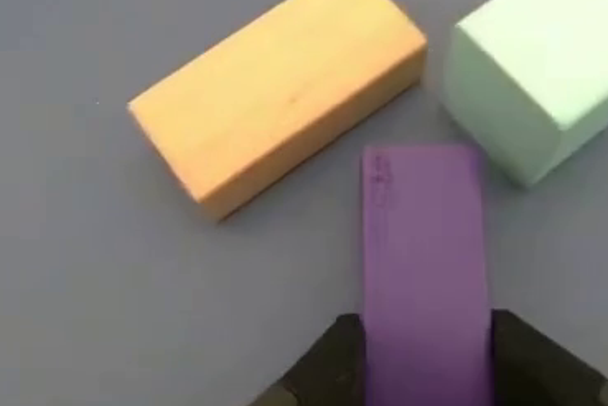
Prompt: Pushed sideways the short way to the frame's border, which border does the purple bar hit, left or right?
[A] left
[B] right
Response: [B] right

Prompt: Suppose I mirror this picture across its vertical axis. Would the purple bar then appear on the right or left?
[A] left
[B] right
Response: [A] left

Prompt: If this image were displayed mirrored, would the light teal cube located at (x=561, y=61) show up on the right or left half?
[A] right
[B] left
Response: [B] left

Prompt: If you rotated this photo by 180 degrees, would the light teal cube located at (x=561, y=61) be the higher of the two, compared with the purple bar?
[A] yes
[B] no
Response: [B] no

